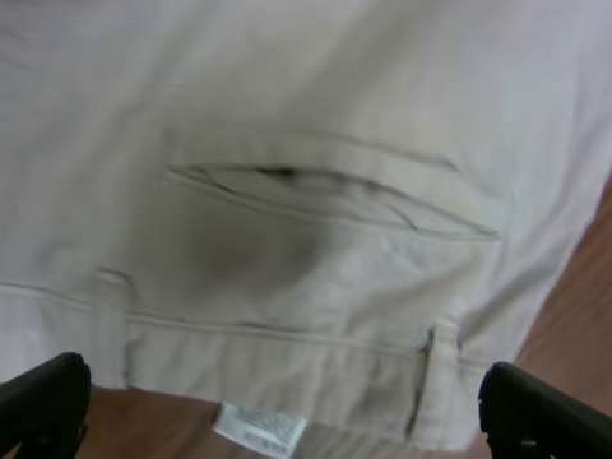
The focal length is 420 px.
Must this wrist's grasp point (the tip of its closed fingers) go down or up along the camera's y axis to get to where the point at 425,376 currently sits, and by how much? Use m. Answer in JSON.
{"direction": "down", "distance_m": 0.035}

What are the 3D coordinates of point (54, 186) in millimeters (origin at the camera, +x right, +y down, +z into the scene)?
(-99, -17, 157)

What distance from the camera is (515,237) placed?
19.9 cm

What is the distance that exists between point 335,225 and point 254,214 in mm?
36

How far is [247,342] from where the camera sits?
178 mm

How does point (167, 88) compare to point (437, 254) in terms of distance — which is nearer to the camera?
point (167, 88)

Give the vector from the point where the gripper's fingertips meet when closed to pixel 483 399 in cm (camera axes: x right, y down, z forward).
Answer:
(4.6, 0.5, 0.2)

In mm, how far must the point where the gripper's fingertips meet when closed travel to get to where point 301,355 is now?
90

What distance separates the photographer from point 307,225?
179 millimetres

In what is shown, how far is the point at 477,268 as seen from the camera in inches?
7.72

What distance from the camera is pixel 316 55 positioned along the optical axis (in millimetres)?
174

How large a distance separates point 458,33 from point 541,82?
0.046 metres

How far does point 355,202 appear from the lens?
0.597 ft

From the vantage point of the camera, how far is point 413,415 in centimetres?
19.6

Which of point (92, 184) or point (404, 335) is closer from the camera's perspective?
point (92, 184)

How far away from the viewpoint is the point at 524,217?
19.9cm

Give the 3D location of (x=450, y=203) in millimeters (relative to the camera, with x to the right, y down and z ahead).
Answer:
(65, -12, 191)

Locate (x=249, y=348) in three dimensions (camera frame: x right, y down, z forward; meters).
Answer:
(-0.025, 0.051, 0.178)

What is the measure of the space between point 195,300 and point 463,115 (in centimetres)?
14.3

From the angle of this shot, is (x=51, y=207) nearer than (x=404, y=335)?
Yes

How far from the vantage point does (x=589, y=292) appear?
210mm

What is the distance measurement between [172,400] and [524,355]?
0.547 ft

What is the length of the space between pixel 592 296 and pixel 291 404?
157 millimetres

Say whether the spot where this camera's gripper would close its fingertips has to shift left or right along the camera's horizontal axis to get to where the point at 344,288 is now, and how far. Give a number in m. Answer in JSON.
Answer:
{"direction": "right", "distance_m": 0.022}

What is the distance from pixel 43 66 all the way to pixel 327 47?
112 millimetres
